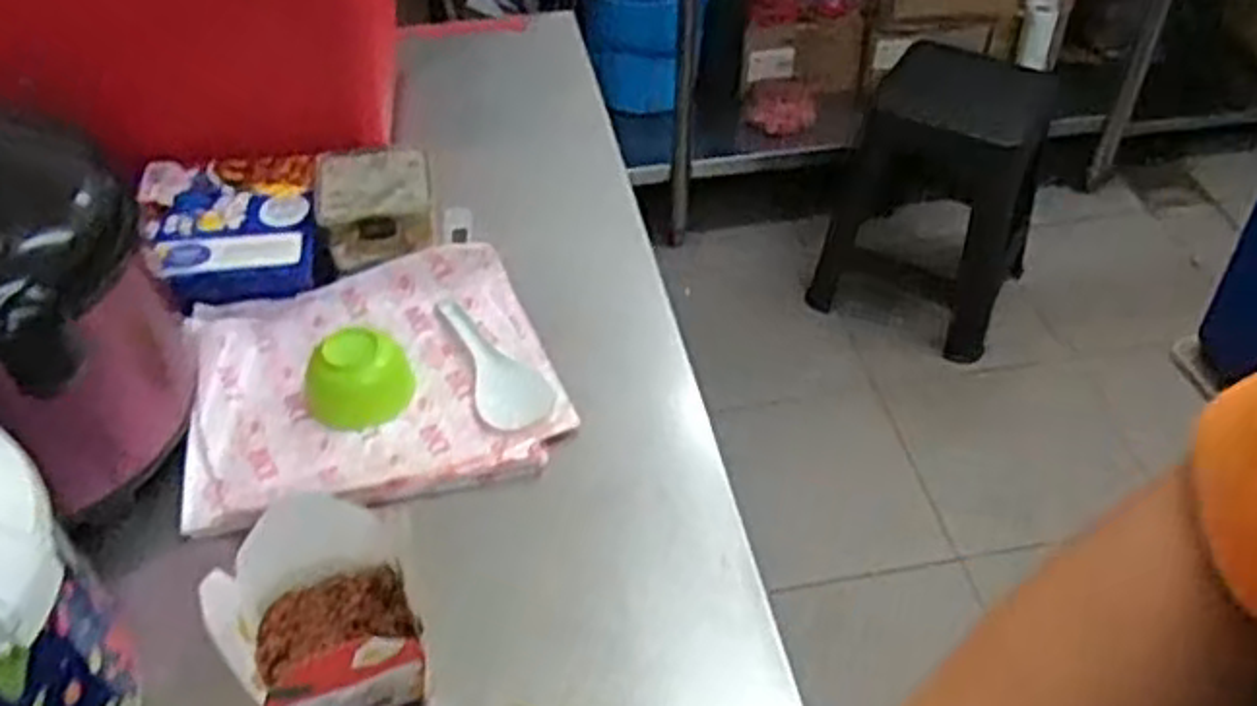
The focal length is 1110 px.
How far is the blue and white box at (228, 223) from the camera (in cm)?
102.5
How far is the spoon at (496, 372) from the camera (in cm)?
93.8
